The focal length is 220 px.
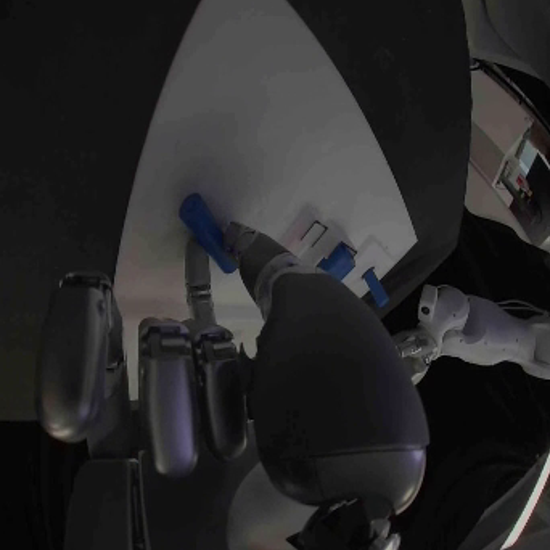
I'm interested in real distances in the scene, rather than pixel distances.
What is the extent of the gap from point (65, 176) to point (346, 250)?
19.7 centimetres

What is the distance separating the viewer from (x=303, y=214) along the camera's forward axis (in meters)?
0.16

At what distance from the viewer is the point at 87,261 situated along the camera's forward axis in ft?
0.32

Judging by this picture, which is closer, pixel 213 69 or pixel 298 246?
pixel 213 69

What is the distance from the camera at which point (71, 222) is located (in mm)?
79

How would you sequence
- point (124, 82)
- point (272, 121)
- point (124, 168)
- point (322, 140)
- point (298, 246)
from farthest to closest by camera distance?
point (298, 246) > point (322, 140) > point (272, 121) > point (124, 168) > point (124, 82)

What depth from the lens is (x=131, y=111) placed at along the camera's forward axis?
0.223ft

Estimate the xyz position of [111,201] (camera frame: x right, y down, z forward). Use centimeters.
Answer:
(-8.0, -3.1, 8.7)

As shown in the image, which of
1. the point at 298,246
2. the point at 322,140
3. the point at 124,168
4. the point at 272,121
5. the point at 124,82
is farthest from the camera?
the point at 298,246

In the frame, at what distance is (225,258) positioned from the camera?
0.13 metres

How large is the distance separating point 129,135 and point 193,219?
47 millimetres

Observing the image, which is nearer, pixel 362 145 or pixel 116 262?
pixel 116 262

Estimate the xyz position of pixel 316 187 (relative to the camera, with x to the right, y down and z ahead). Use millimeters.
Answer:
(30, -50, 149)

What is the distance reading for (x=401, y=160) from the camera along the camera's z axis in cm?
17.2

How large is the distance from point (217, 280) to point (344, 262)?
0.11 metres

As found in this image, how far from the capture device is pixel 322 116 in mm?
113

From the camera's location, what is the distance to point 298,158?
126 millimetres

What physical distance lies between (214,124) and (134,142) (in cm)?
3.7

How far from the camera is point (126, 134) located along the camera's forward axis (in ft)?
0.24

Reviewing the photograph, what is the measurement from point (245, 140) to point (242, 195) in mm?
28

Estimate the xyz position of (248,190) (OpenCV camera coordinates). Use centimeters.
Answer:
(-1.5, -4.0, 12.5)

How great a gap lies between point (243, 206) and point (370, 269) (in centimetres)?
21.8

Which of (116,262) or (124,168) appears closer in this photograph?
(124,168)
